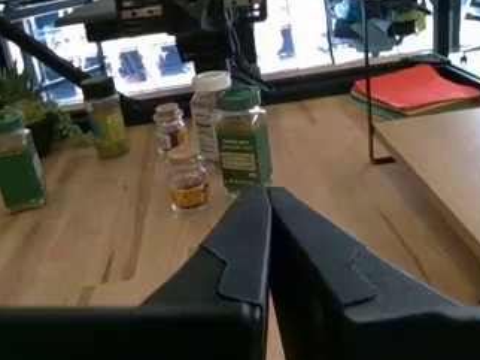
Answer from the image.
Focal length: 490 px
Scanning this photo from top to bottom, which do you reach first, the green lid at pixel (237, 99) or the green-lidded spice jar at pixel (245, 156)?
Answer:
The green lid
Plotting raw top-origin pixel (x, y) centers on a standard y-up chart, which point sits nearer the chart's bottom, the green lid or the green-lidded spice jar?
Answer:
The green lid
